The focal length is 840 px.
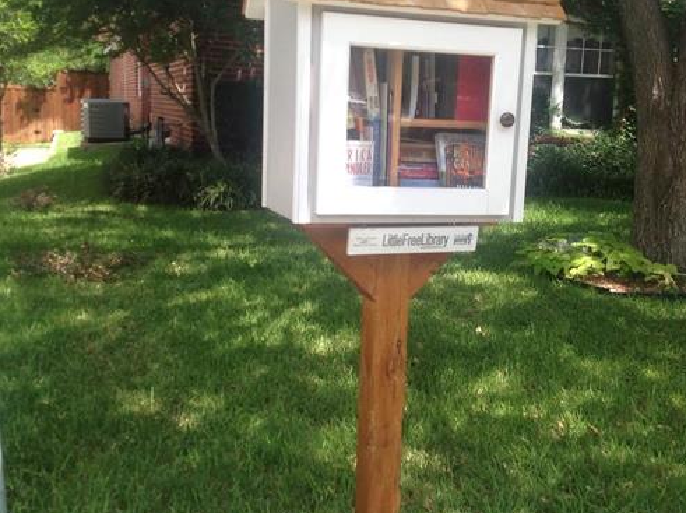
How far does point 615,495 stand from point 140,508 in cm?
182

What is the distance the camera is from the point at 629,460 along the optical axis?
11.5ft

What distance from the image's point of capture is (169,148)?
1217 cm

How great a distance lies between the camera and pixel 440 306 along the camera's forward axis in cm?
572

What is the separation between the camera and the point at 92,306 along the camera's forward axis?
5.73m

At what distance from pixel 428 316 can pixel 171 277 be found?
2135mm

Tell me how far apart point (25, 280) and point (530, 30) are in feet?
16.7

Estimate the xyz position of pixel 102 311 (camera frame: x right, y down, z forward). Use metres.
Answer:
(-1.58, 0.36, 5.61)

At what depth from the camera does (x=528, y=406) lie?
4067mm

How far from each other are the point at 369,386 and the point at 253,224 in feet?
20.8

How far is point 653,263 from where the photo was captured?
6526 mm

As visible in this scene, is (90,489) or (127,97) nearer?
(90,489)

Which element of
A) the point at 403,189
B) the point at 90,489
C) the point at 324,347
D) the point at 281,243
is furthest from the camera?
the point at 281,243

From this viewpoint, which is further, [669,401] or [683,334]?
[683,334]

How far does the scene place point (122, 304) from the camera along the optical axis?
227 inches

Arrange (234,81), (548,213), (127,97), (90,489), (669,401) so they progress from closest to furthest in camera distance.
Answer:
(90,489)
(669,401)
(548,213)
(234,81)
(127,97)

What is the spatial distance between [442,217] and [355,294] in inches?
140

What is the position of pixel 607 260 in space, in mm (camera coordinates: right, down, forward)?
(2089, 34, 6580)

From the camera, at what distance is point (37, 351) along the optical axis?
4821 millimetres

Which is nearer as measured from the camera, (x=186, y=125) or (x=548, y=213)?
(x=548, y=213)

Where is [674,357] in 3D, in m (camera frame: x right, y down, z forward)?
(1.88, 0.57, 4.71)

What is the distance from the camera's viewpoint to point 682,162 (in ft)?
21.0

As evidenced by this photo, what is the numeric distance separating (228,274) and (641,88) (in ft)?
11.6
